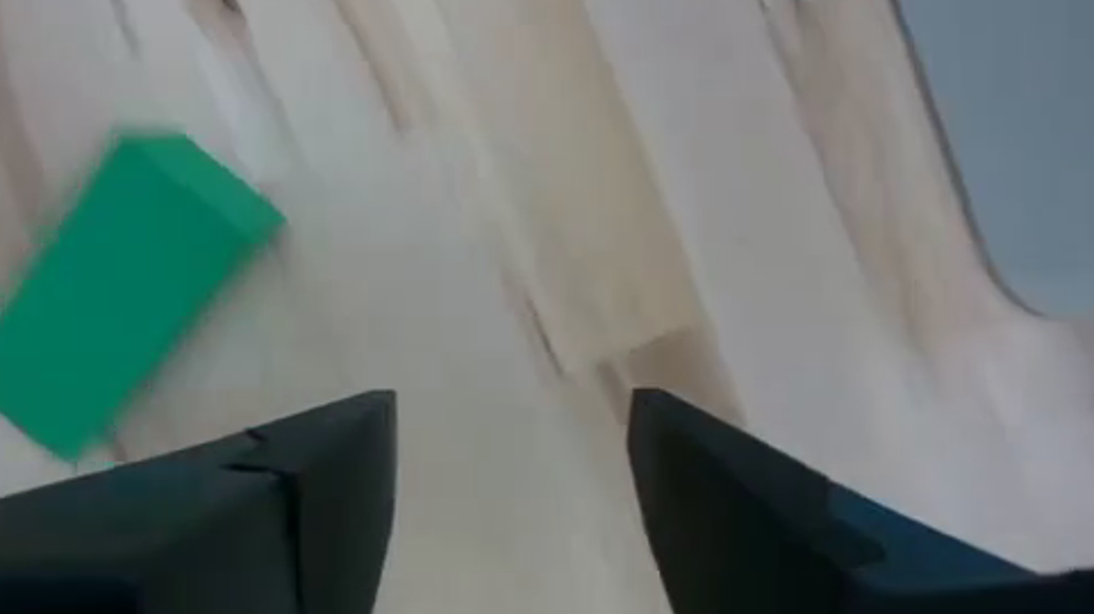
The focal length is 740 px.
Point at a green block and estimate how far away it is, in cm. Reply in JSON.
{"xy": [171, 221], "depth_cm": 13.3}
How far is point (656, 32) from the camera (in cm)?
17.7
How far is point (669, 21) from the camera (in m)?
0.178
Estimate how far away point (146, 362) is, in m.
0.140
